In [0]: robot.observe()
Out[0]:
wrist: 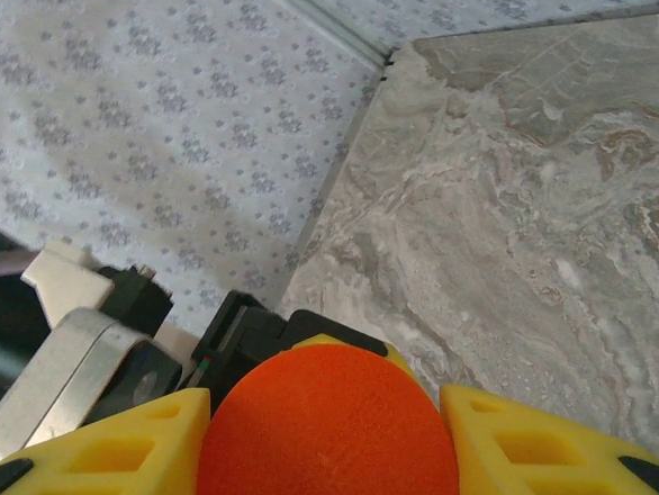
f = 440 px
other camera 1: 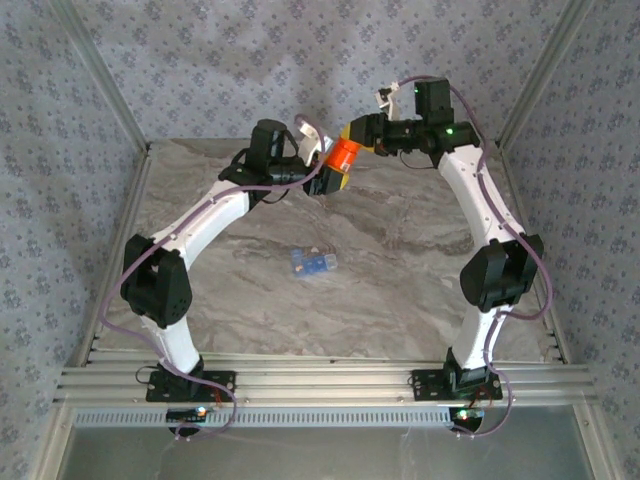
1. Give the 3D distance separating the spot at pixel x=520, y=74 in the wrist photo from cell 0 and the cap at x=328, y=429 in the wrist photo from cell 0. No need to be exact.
0.55 meters
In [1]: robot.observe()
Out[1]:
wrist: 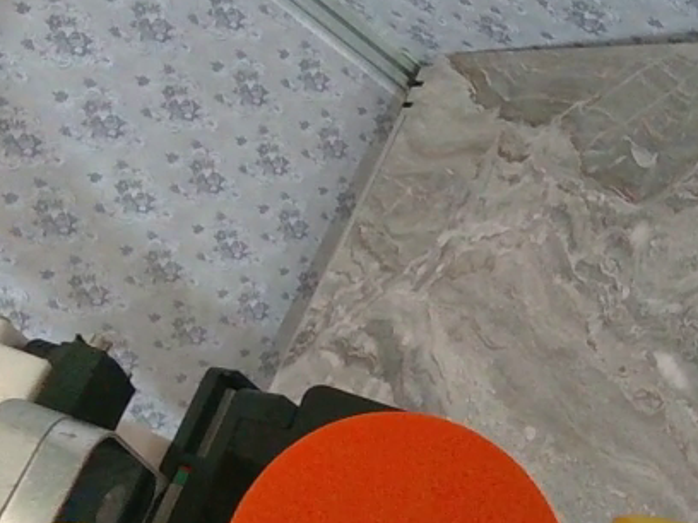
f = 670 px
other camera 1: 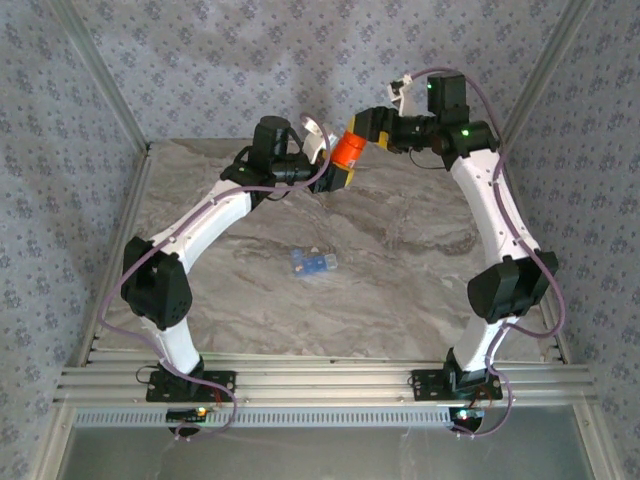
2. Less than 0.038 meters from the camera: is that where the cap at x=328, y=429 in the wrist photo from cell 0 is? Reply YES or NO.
NO
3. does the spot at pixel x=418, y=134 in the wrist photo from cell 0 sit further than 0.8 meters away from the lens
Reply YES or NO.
NO
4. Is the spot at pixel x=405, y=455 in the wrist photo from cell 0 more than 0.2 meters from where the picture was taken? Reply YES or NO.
NO
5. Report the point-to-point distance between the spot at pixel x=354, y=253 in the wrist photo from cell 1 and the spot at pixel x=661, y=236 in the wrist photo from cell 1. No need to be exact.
0.36 meters
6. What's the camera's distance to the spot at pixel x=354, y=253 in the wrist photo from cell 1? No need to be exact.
0.78 meters
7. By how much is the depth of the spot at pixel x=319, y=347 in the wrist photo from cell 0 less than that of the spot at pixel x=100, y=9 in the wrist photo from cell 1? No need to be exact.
0.60 meters
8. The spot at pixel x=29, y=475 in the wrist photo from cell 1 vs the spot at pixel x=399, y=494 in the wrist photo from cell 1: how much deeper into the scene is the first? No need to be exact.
0.02 meters
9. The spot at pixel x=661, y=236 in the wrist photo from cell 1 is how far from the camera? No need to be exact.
0.49 meters
